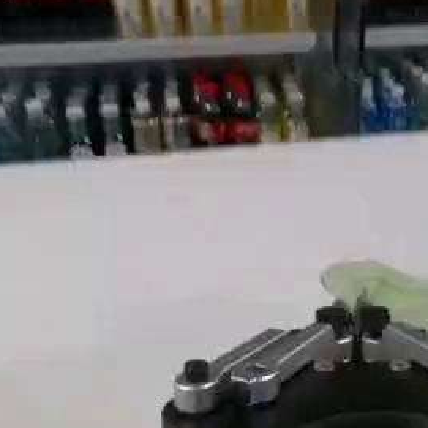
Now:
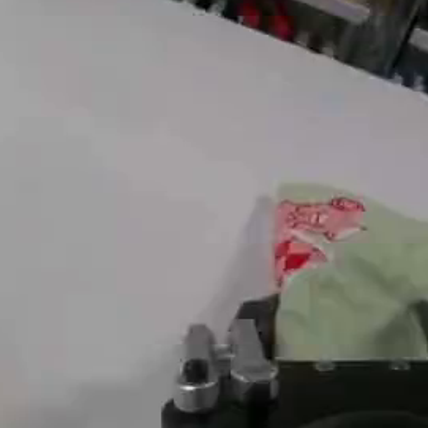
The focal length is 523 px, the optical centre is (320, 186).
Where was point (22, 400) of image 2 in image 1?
out of view
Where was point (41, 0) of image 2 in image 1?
[37, 236]
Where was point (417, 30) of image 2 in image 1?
[368, 33]
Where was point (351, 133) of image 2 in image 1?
[383, 230]
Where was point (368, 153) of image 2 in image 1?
[410, 248]
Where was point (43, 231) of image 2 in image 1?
out of view
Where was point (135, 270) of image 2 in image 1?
out of view
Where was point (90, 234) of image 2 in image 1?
out of view
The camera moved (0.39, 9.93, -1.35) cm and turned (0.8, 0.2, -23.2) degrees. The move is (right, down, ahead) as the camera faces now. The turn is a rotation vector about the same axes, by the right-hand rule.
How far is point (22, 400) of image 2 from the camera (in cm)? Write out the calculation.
In image 1: out of view, so can't triangulate
Depth by eye ≈ 15.8 cm
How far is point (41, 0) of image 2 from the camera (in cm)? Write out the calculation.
In image 1: (37, 236)
Lens distortion: small
Without the rotation = (37, 236) rotated by (-0.8, -0.2, 23.2) degrees = (36, 127)
Parallax in y = 127 - 0 = 127 px
Pixels from centre = 127 - 186 = -59 px
Depth = (focal length × move down - pixels from centre × move ahead) / parallax = (523 × 9.93 - (-59) × (-1.35)) / 127 = (5193.39 - 79.65) / 127 = 5113.74 / 127 = 40.3 cm
